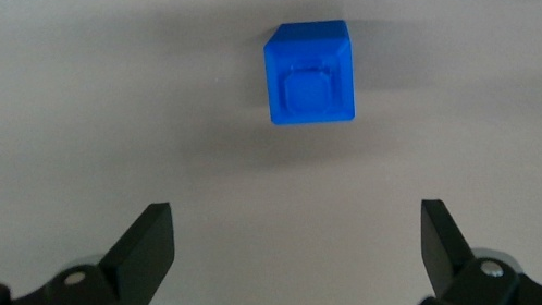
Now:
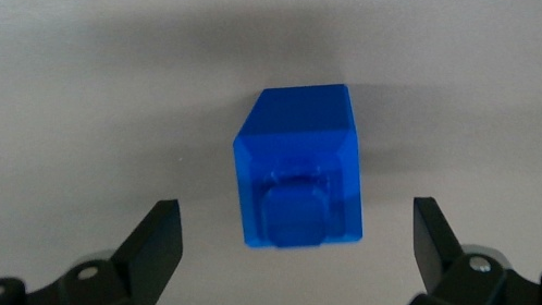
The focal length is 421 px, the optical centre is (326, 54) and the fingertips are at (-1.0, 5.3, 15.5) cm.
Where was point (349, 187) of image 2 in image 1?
[345, 78]
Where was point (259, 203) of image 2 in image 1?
[283, 84]
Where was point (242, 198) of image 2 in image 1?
[269, 86]
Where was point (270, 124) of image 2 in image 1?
[289, 37]
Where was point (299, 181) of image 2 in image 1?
[310, 70]
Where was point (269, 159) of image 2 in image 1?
[289, 58]
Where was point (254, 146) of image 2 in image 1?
[278, 49]
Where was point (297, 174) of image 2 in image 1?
[309, 67]
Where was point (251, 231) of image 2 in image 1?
[277, 108]
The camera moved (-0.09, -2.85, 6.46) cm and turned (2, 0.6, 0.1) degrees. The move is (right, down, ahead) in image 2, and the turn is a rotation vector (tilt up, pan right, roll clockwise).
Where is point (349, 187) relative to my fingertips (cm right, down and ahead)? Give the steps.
Match in image 1: (345, 78)
Lens distortion: small
With the camera's turn undone = (345, 78) rotated by (-2, -0.6, -0.1) degrees = (341, 93)
Shift in y = 93 - 187 = -94 px
Pixels from centre = 93 - 54 = 39 px
Depth = (focal length · move down - pixels from centre · move ahead) / shift = (421 · (-2.85) - 39 · 6.46) / (-94) = (-1199.85 - 251.94) / (-94) = -1451.79 / (-94) = 15.4 cm
Right of the camera = (x - centre x) · depth / focal length = (349 - 326) · 15.4 / 421 = 0.8 cm
Down from the camera = (y - centre y) · depth / focal length = (187 - 54) · 15.4 / 421 = 4.9 cm
Offset = (right, down, depth) - fingertips = (0.8, 4.9, 15.4) - (-1.0, 5.3, 15.5) = (1.8, -0.4, -0.1) cm
Between the fingers? yes
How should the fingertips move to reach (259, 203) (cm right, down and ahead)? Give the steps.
Match in image 1: (283, 84)
Lens distortion: small
With the camera's turn undone = (283, 84) rotated by (-2, -0.6, -0.1) degrees = (278, 99)
Shift in y = 99 - 203 = -104 px
Pixels from centre = 99 - 54 = 45 px
Depth = (focal length · move down - pixels from centre · move ahead) / shift = (421 · (-2.85) - 45 · 6.46) / (-104) = (-1199.85 - 290.7) / (-104) = -1490.55 / (-104) = 14.3 cm
Right of the camera = (x - centre x) · depth / focal length = (259 - 326) · 14.3 / 421 = -2.3 cm
Down from the camera = (y - centre y) · depth / focal length = (203 - 54) · 14.3 / 421 = 5.1 cm
Offset = (right, down, depth) - fingertips = (-2.3, 5.1, 14.3) - (-1.0, 5.3, 15.5) = (-1.3, -0.2, -1.2) cm
Between the fingers? yes
